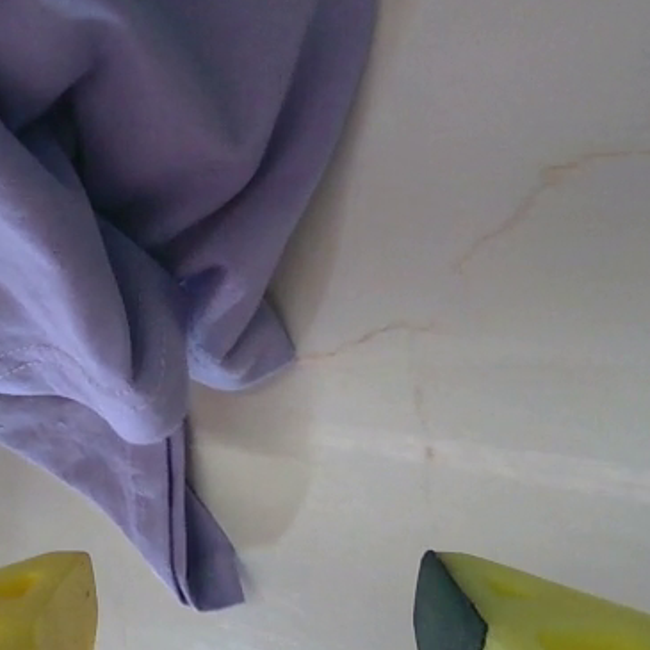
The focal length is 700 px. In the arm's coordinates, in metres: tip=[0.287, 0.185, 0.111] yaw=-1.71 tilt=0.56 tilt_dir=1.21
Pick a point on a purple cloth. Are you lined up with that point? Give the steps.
Purple cloth: at (65, 113)
Spot straight below the gripper: (461, 360)
Error right in the picture: about -0.079 m
Error up in the picture: about 0.058 m
Picture right, in the arm's axes = (cos(yaw), sin(yaw)) = (cos(-1.71), sin(-1.71)) = (-0.139, -0.990)
Picture up, in the arm's axes = (-sin(yaw), cos(yaw)) = (0.990, -0.139)
Move = error right * picture right + error up * picture up = -0.079 * (-0.139, -0.990) + 0.058 * (0.990, -0.139) = (0.068, 0.070) m
New position = tip + move = (0.287, 0.185) + (0.068, 0.070) = (0.355, 0.255) m
Length of the move = sqrt(0.068^2 + 0.070^2) = 0.098 m
Lined up (within 0.02 m)? 0.098 >= 0.02, so no
